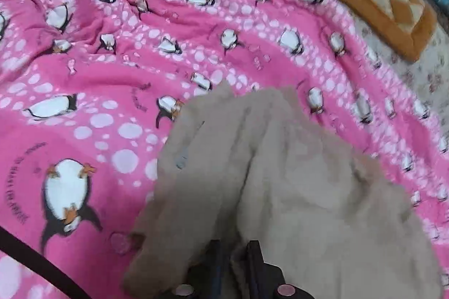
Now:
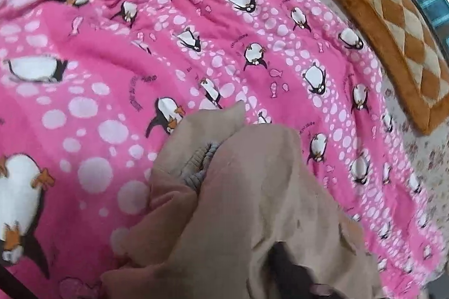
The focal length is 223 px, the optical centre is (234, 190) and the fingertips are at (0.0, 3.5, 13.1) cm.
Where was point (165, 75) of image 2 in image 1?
[158, 80]
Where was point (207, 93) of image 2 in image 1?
[199, 84]
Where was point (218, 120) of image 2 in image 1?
[207, 100]
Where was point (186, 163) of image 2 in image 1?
[193, 137]
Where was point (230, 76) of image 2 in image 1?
[215, 64]
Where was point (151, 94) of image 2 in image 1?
[151, 97]
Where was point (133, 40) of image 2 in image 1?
[122, 62]
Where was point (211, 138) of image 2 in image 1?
[205, 115]
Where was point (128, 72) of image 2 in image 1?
[127, 87]
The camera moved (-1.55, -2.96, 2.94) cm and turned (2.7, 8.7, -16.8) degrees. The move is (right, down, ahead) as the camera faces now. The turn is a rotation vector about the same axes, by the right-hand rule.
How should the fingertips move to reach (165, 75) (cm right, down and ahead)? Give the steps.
Match in image 1: (158, 80)
Lens distortion: too large to triangulate
Estimated depth ≈ 16.9 cm
Right of the camera ≈ -6.0 cm
Down from the camera ≈ -10.0 cm
Offset = (right, down, depth) - fingertips = (-6.0, -10.0, 16.9) - (0.0, 3.5, 13.1) = (-6.0, -13.5, 3.8) cm
Would closing now pinch that exact spot? no
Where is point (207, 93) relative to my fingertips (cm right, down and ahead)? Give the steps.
Match in image 1: (199, 84)
Lens distortion: too large to triangulate
Estimated depth ≈ 25.9 cm
Right of the camera ≈ -3.4 cm
Down from the camera ≈ -12.1 cm
Offset = (right, down, depth) - fingertips = (-3.4, -12.1, 25.9) - (0.0, 3.5, 13.1) = (-3.4, -15.6, 12.8) cm
Would closing now pinch that exact spot? no
